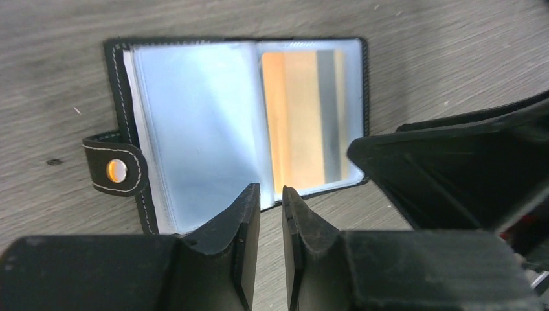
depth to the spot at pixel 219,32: 15.3 centimetres
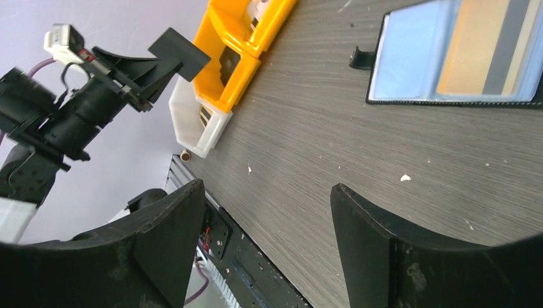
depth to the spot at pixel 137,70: 40.9 centimetres
